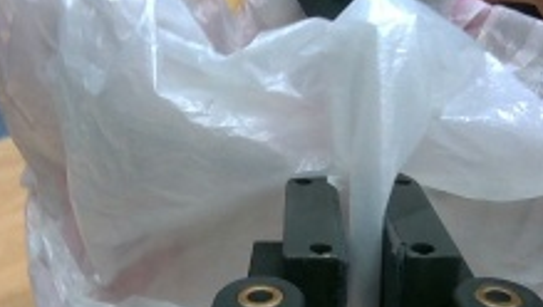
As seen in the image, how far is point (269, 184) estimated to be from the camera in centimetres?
12.3

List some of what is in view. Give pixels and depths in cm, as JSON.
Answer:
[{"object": "bag", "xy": [182, 120], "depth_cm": 12.9}]

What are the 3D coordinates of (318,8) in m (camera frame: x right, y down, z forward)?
(0.024, -0.072, 0.275)

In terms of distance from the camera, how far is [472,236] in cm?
14.1

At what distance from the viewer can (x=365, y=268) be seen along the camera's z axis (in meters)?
0.090

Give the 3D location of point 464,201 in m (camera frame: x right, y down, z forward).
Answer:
(0.050, 0.012, 0.136)

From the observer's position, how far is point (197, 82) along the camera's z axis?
136mm

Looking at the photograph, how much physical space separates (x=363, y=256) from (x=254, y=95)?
56 millimetres

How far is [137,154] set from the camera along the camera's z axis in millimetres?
138

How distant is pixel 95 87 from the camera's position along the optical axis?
0.141 m

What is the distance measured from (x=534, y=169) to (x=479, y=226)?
20 mm

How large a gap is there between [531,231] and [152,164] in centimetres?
10.3

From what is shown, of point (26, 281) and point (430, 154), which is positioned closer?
point (430, 154)

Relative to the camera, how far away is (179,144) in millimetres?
131

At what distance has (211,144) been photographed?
127 mm

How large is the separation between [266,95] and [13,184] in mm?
491
